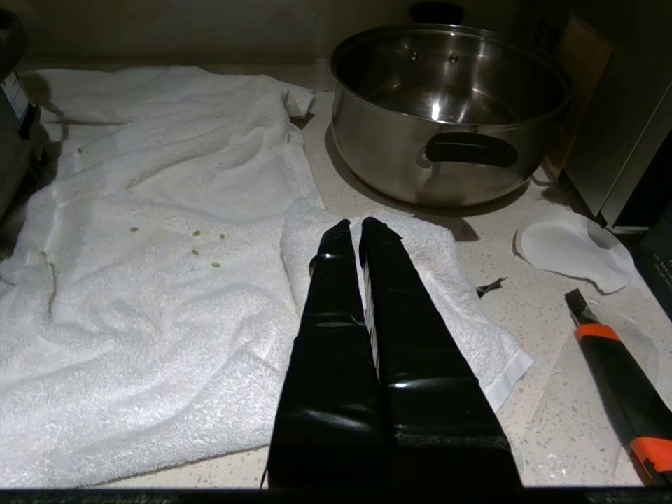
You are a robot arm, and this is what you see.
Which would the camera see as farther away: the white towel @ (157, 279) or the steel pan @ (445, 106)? The steel pan
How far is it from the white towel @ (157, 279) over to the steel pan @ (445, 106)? 404 millimetres
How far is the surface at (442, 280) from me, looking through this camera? 322 millimetres
